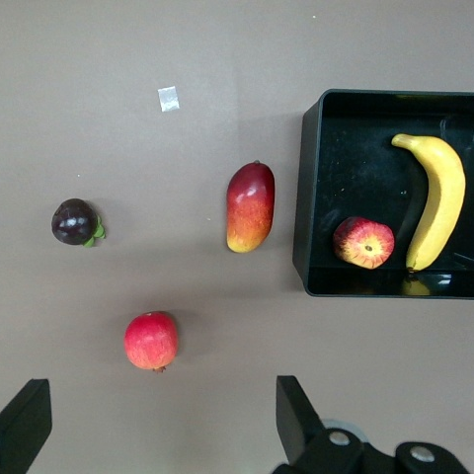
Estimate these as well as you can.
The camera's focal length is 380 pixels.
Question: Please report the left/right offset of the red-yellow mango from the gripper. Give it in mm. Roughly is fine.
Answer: Right: 88 mm

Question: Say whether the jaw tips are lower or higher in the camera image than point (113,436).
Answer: Higher

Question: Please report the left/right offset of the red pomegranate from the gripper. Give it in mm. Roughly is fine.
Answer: Left: 41 mm

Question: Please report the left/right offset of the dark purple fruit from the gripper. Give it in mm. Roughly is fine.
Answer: Left: 139 mm

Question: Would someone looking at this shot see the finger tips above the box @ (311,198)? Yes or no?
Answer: No

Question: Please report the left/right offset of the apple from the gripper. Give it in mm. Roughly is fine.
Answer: Right: 230 mm

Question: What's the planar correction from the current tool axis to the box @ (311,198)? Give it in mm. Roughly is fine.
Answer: Right: 152 mm / up: 86 mm

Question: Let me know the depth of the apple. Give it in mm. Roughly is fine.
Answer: 483 mm

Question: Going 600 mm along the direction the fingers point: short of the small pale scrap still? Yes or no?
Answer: No

